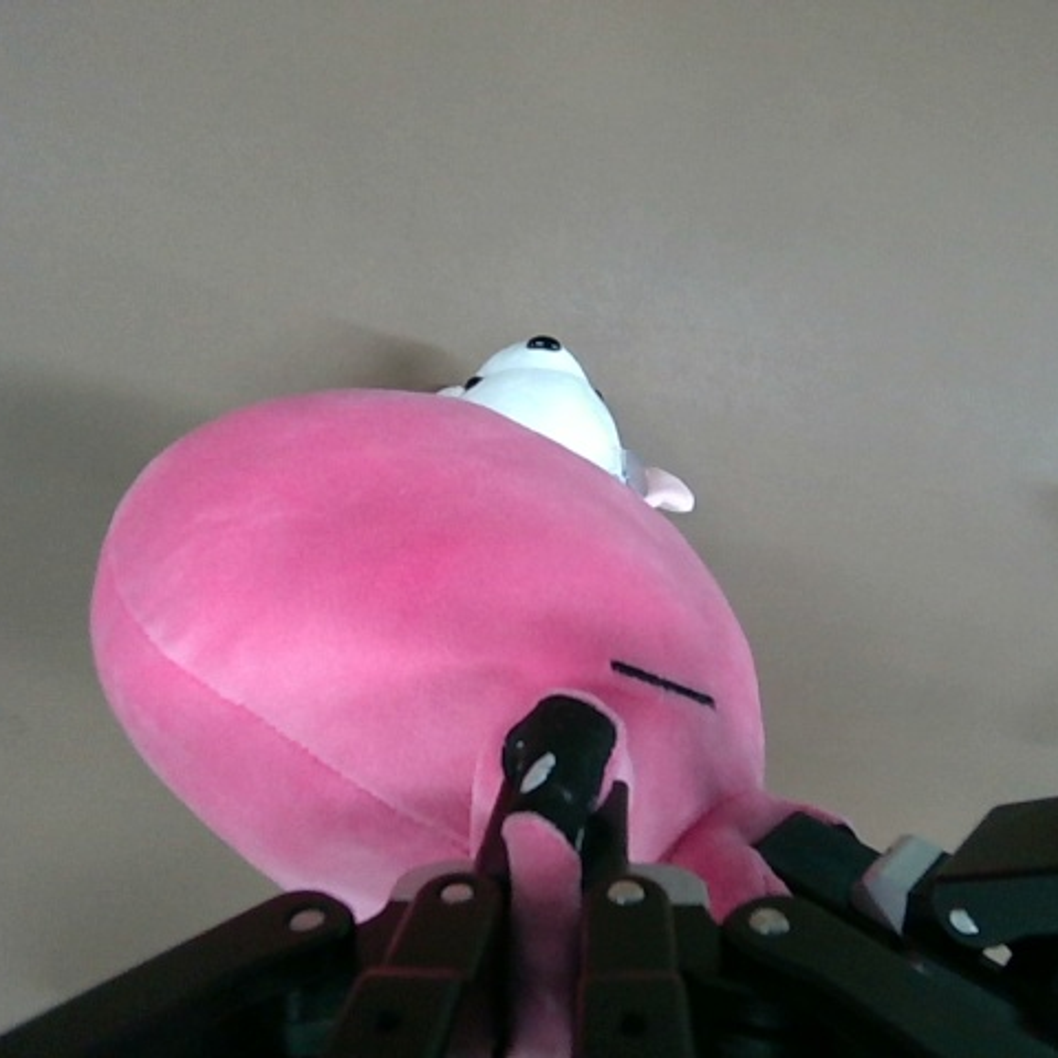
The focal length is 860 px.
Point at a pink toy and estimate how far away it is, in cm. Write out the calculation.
Pixel: (351, 578)
Edges: (95, 653), (748, 653)
Size in pixels = 748 − 95 = 653 px
True size ≈ 14.8 cm
Distance from the camera = focal length × true size / size in pixels = 860 × 14.8 / 653 = 19.5 cm
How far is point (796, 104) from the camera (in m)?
0.57
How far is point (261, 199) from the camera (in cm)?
46.3
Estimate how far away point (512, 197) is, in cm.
51.2
